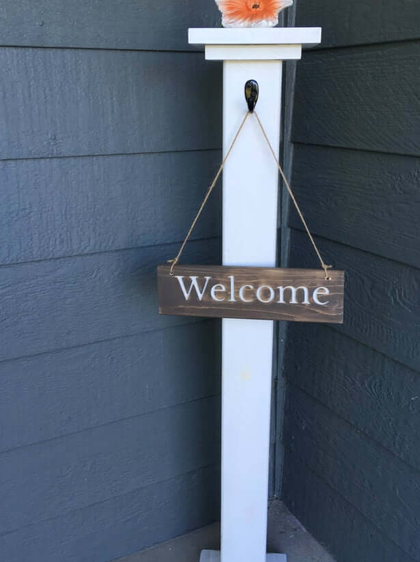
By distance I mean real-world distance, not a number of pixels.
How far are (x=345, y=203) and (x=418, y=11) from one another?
45cm

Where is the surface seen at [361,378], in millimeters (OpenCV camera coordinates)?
(375, 241, 1506)

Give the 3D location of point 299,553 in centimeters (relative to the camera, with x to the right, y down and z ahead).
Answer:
(25, 77, 175)

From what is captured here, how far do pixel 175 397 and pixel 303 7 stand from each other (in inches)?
42.2

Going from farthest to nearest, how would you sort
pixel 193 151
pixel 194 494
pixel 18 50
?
pixel 194 494
pixel 193 151
pixel 18 50

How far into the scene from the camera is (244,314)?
1249 millimetres

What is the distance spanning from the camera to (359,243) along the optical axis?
4.70 ft

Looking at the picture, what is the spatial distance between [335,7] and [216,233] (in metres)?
0.62

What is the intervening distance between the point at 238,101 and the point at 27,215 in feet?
1.79

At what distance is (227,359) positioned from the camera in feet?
4.48

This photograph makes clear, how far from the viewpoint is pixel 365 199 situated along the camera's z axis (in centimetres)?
139

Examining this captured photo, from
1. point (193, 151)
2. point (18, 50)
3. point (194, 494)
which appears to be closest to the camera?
point (18, 50)

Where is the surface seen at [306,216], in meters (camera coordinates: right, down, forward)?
(0.26, -0.17, 1.60)

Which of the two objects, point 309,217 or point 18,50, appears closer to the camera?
point 18,50

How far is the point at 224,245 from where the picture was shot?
1303mm

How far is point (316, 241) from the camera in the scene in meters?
1.59

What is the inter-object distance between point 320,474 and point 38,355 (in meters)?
0.85

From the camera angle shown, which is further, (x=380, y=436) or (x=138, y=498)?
(x=138, y=498)

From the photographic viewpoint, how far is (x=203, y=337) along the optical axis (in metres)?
1.69

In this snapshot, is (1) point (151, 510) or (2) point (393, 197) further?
(1) point (151, 510)

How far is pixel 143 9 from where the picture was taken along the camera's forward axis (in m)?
1.37

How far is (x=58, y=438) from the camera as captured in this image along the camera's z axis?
1572mm

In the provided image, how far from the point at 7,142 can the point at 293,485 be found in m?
1.28
